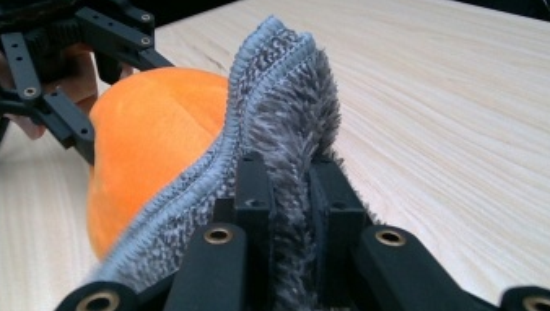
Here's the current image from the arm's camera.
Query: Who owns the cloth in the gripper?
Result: I can't tell from the photo who owns it.
Query: Depth-wise, the surface at (x=33, y=215) or the grey cloth at pixel (x=274, y=96): which comes first?
Result: grey cloth at pixel (x=274, y=96)
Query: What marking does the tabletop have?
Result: It has a pale wood-grain pattern of fine streaks.
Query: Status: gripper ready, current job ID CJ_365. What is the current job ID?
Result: The job ID is CJ_365.
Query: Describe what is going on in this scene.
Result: A black gripper is pinching a fuzzy grey cloth above a light wood-look surface. Behind the cloth is a smooth, rounded orange object, with another black gripper beside it. Part of a hand can be seen near that second gripper.
